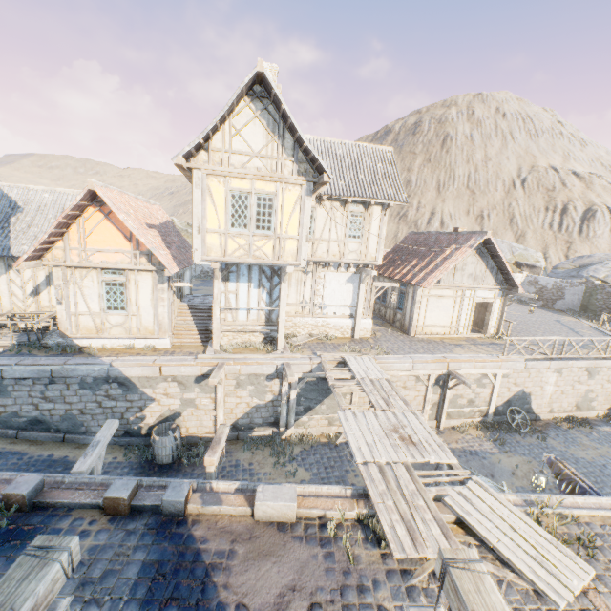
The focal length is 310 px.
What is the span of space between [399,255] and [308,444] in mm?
14115

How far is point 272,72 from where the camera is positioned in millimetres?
13625

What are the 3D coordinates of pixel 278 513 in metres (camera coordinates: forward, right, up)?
(5.49, -0.49, -3.73)

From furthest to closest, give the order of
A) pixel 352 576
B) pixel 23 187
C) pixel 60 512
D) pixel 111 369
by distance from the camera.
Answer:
pixel 23 187
pixel 111 369
pixel 60 512
pixel 352 576

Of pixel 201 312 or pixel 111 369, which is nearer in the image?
pixel 111 369

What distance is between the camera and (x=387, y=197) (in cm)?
1455

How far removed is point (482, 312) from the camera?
1956 cm

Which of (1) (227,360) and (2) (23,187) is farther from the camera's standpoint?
(2) (23,187)

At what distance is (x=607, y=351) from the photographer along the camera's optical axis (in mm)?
16016

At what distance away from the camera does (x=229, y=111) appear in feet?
31.3

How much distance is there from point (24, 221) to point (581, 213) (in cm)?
7202

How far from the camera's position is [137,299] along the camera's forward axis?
12.5 metres

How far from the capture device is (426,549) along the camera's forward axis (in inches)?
195

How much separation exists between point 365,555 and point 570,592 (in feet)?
10.2

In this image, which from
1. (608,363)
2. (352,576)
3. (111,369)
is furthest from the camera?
(608,363)

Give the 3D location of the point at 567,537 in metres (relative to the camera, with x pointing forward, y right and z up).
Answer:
(5.65, 4.85, -4.30)

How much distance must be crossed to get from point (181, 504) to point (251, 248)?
26.0 feet

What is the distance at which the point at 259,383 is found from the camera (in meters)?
12.3

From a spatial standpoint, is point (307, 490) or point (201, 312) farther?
point (201, 312)

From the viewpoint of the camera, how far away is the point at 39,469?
32.5 ft

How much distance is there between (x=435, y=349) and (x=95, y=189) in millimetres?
15902

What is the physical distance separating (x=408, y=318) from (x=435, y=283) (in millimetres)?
2483

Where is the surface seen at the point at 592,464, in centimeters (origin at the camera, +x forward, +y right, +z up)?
(1278, 1200, -665)
